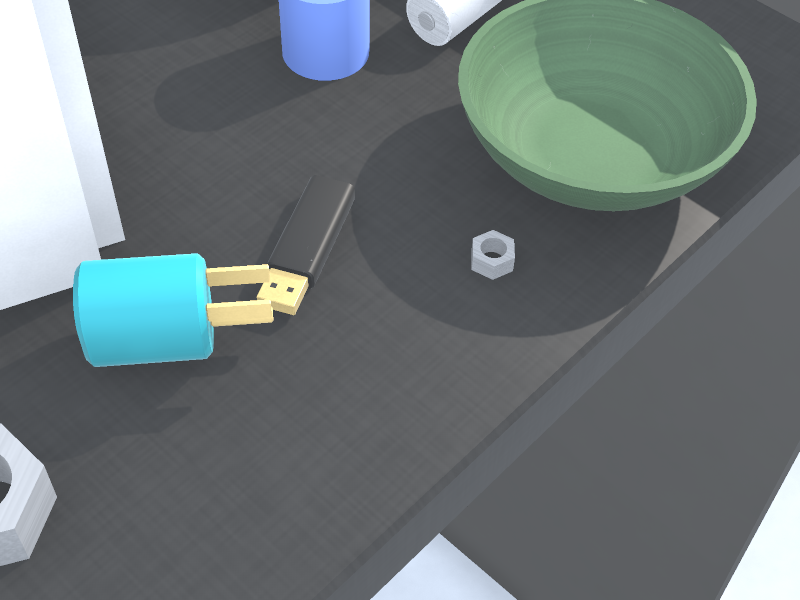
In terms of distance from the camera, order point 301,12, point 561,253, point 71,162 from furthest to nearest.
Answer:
point 301,12 → point 561,253 → point 71,162

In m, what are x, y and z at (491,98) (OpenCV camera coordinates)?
(0.031, -0.067, 0.407)

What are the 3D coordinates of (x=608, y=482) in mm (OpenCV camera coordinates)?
(175, 153, 1025)

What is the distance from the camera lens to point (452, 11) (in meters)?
0.43

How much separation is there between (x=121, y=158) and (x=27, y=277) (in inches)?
2.58

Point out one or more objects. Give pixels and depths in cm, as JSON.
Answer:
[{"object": "plug", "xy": [158, 307], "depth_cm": 33.2}, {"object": "bowl", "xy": [606, 100], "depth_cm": 42.2}]

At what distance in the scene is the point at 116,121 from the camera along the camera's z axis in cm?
41.7

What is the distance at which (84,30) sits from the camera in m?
0.45

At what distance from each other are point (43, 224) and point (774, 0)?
425 mm

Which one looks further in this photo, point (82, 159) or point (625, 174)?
point (625, 174)

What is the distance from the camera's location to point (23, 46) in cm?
29.8

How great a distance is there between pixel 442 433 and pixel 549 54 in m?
0.15

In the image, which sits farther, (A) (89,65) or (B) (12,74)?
(A) (89,65)

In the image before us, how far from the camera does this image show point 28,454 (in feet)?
1.04

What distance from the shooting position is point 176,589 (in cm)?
31.2

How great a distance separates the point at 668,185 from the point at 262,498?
0.490 ft

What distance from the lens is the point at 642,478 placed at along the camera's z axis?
3.223 ft

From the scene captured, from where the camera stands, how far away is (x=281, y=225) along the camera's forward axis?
389 millimetres
